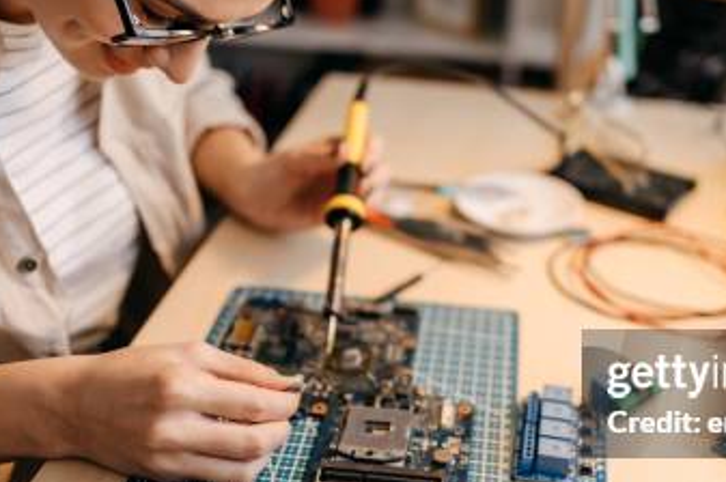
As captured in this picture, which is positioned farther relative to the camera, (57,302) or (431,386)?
(57,302)

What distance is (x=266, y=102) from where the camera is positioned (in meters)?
2.39

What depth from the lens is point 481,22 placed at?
7.40ft

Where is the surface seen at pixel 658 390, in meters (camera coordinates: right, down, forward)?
(0.27, 0.14, 0.80)

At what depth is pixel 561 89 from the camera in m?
1.79

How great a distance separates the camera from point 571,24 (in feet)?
5.87

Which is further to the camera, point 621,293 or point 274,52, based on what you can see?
point 274,52

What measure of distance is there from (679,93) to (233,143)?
2.57 feet

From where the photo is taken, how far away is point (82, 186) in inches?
41.4

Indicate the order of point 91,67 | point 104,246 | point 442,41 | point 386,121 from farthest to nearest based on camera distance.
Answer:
point 442,41 → point 386,121 → point 104,246 → point 91,67

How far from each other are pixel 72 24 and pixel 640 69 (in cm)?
102

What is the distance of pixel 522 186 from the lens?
46.9 inches

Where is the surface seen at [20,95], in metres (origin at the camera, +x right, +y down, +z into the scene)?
(-0.35, -0.15, 0.98)

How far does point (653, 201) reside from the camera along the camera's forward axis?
1140 mm

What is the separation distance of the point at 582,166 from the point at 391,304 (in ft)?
1.45

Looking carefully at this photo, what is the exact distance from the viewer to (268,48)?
2.60 meters

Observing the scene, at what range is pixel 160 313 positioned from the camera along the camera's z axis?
94 centimetres

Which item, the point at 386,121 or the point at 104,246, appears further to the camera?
the point at 386,121

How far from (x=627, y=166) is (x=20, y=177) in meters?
0.78

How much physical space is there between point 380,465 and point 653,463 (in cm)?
23

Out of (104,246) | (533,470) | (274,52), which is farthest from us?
(274,52)

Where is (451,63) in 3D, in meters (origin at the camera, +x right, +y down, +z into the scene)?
(0.23, -0.45, 2.30)

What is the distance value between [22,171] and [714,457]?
2.43 feet
